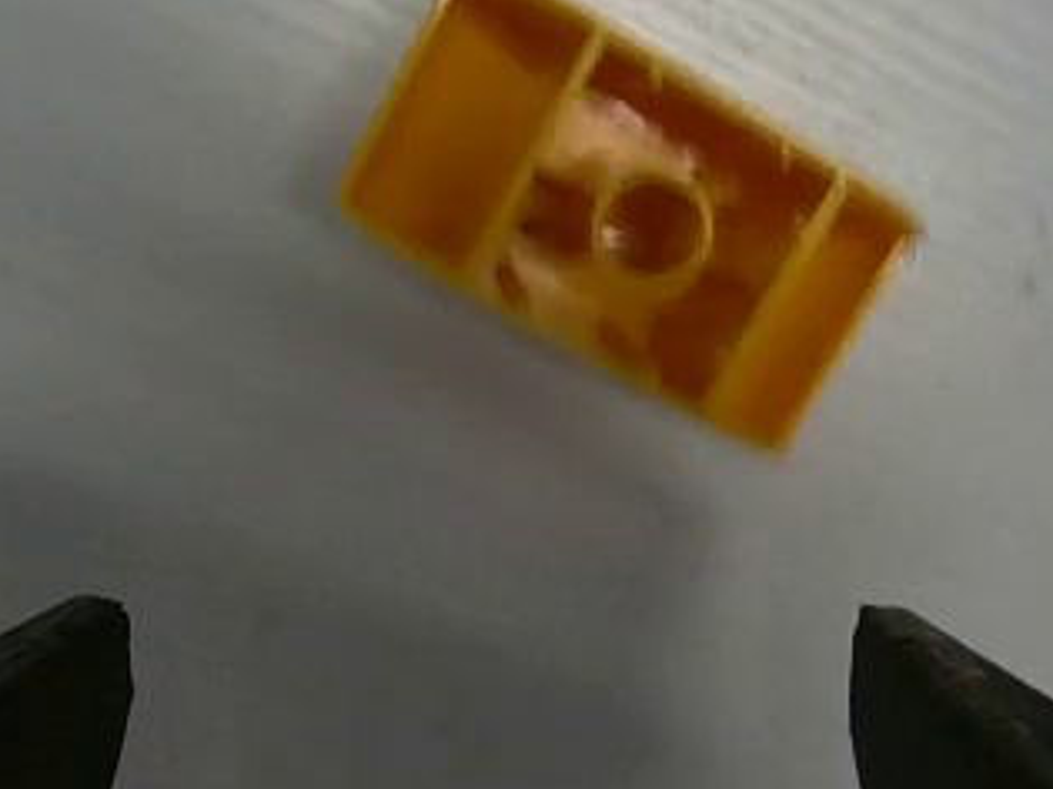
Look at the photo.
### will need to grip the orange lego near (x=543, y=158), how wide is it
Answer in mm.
31

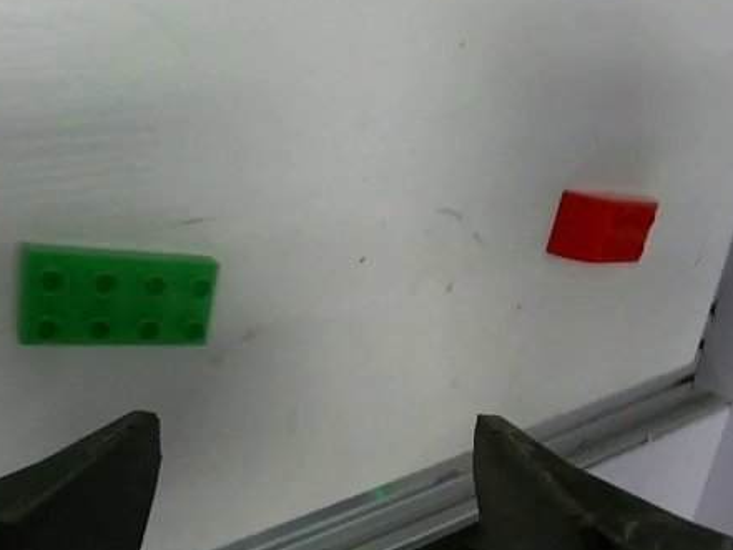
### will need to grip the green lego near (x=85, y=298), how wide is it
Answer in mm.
32

